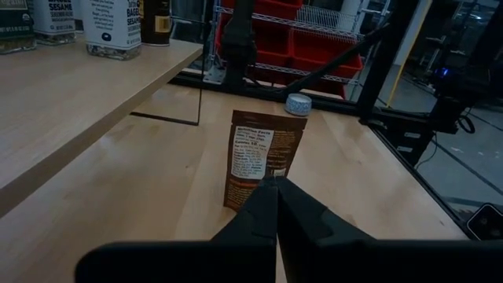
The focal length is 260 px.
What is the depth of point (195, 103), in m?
0.589
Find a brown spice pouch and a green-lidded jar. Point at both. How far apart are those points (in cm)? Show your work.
Brown spice pouch: at (266, 134), depth ≈ 27.4 cm
Green-lidded jar: at (16, 22), depth ≈ 22.5 cm
Offset across the image ≈ 24.5 cm
Depth offset = 27.4 − 22.5 = 4.9 cm
Total distance = √(offset across the image² + depth offset²) = √(24.5² + 4.9²) = 25.0 cm
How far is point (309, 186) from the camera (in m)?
0.383
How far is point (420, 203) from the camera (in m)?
0.395
